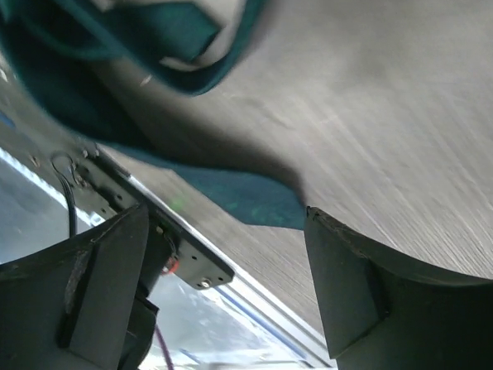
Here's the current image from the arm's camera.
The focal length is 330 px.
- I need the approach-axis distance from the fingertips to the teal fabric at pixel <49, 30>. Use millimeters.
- 104 millimeters
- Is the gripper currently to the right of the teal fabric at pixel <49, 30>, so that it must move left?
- yes
